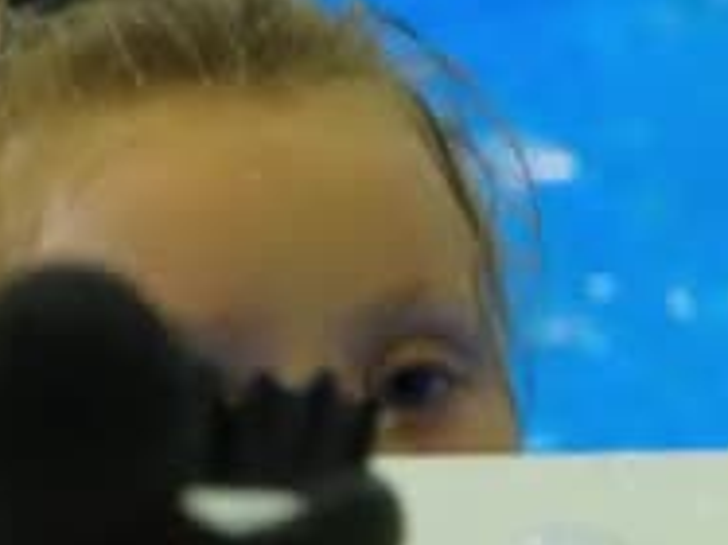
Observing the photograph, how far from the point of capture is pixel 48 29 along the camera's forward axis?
1375mm

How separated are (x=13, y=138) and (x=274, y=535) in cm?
79

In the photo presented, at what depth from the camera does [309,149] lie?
4.25ft

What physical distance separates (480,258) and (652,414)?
121 centimetres

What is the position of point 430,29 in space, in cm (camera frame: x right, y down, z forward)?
(8, -29, 369)

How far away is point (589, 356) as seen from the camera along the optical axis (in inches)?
105

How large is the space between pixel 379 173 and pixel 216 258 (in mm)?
105

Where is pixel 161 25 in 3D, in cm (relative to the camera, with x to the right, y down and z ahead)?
(-9, -11, 137)

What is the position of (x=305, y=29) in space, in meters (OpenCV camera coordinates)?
(-0.03, -0.11, 1.39)

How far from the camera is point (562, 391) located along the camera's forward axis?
8.54 feet

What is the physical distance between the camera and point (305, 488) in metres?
0.60

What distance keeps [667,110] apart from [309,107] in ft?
6.73

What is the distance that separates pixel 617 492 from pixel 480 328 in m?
0.61

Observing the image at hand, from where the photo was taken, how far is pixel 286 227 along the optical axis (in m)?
1.23

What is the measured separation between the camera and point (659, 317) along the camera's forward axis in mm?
2733

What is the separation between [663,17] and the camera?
3.81 meters

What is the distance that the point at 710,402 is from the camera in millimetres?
2595
